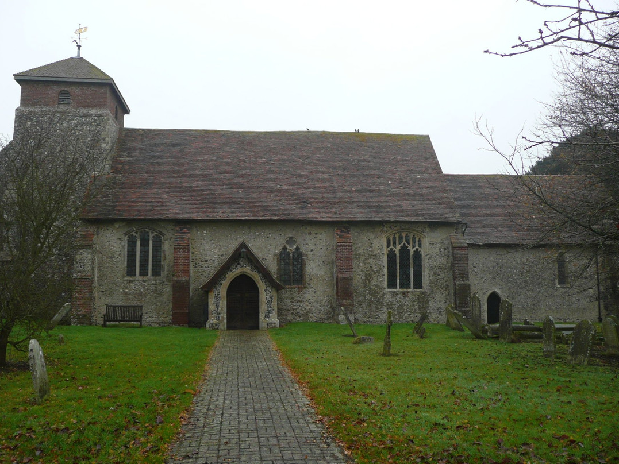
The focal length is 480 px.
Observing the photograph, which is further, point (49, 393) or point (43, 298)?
point (43, 298)

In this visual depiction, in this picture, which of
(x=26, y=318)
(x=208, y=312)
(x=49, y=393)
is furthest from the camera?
(x=208, y=312)

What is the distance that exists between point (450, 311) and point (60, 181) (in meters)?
15.8

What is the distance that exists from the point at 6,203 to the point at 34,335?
4457 mm

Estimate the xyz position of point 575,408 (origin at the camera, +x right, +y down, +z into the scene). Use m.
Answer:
(4.62, 3.07, 8.39)

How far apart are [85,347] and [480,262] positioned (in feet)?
62.4

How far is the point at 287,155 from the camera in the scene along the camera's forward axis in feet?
87.6

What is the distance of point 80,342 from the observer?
16199 millimetres

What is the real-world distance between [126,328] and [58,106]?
1237 cm

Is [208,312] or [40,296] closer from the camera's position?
[40,296]

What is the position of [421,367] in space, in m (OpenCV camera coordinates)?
(2.86, 3.46, 12.34)

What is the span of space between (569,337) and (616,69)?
27.6ft

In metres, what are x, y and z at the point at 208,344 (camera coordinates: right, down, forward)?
(-3.45, 3.87, 16.56)

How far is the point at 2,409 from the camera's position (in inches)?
333

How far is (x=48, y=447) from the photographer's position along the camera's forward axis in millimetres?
6725

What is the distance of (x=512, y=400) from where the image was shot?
352 inches

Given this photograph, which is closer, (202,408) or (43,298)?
(202,408)

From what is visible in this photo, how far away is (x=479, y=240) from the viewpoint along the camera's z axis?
25.2 metres

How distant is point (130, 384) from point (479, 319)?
1296cm

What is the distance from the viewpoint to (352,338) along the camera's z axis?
722 inches

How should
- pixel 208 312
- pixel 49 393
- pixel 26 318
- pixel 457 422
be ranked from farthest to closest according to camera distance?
pixel 208 312, pixel 26 318, pixel 49 393, pixel 457 422

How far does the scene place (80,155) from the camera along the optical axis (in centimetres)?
2338

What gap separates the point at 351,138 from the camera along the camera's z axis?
1123 inches
